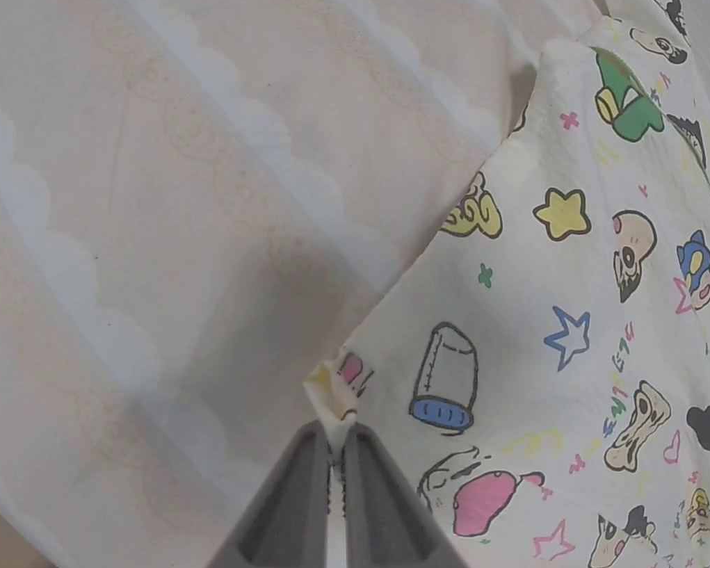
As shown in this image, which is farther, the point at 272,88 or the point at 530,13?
the point at 530,13

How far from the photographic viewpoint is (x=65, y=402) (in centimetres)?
9.0

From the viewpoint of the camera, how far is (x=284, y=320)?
0.111 metres

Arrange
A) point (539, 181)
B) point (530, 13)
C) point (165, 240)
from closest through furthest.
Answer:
1. point (165, 240)
2. point (539, 181)
3. point (530, 13)

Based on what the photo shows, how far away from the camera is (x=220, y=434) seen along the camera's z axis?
0.102 metres

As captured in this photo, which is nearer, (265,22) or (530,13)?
(265,22)

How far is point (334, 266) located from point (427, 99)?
0.084m

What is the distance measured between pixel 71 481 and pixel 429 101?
194mm

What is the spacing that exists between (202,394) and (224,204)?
0.196 feet

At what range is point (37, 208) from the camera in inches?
3.53

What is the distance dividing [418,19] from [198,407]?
0.188 metres

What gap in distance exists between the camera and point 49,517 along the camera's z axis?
3.49 inches

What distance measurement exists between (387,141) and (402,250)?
43 millimetres

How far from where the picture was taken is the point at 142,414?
9.6 centimetres

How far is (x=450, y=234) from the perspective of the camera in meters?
0.115

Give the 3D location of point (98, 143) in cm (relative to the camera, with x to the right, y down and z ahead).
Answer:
(-8.6, -4.5, 9.7)

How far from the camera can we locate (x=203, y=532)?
0.325 feet

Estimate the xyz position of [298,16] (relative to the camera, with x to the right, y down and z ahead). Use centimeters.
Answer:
(-2.3, -11.3, 12.6)

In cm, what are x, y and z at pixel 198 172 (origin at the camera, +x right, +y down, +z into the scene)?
(-5.1, -3.6, 10.7)

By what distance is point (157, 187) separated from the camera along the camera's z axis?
10.3 centimetres

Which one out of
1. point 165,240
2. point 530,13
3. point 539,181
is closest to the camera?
point 165,240

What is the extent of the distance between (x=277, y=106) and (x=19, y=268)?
105mm
